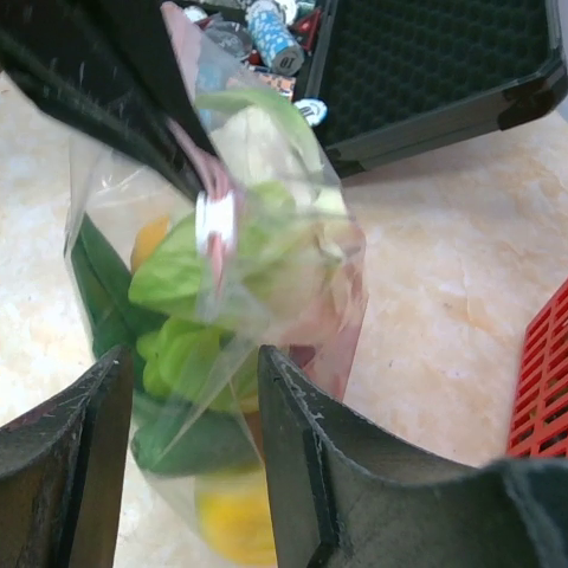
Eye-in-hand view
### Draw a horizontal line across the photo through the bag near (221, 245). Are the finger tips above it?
no

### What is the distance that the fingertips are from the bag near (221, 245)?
1.5 in

